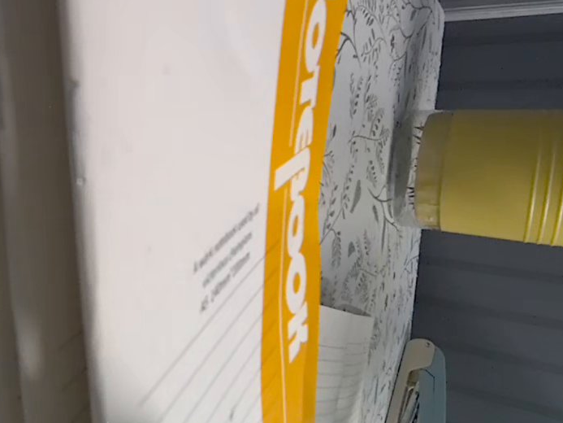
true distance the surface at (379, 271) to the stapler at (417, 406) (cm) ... 24.4
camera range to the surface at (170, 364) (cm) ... 10.1
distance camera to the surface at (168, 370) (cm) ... 10.0
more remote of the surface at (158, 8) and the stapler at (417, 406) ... stapler at (417, 406)
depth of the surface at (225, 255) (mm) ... 124
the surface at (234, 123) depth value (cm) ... 12.2
